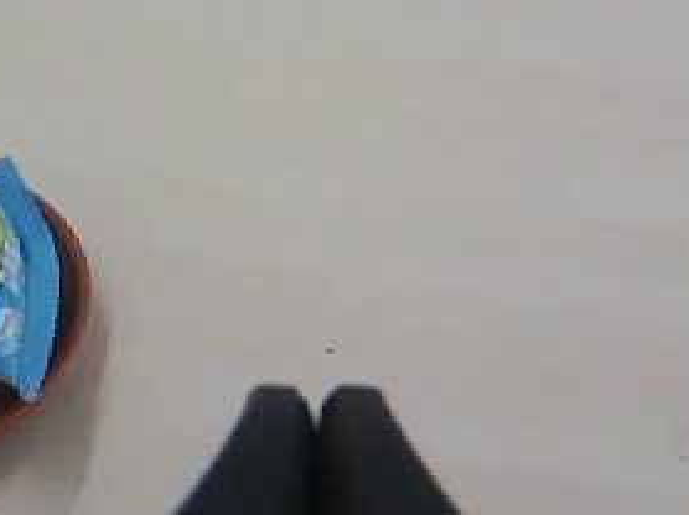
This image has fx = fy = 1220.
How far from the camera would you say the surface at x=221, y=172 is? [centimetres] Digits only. 46.8
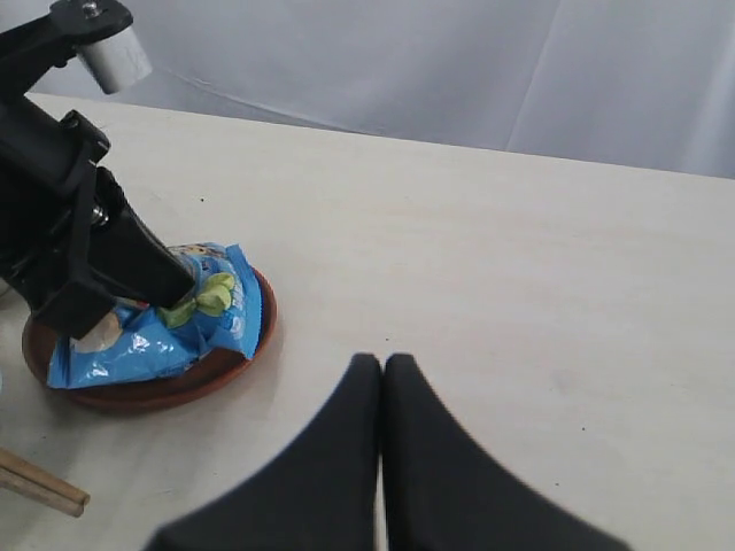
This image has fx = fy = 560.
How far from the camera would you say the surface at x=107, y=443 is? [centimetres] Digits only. 30.9
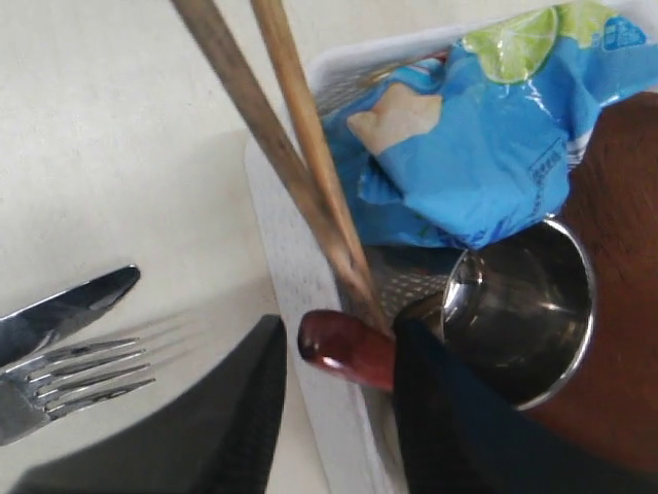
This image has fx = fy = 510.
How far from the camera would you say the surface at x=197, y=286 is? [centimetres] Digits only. 21.3
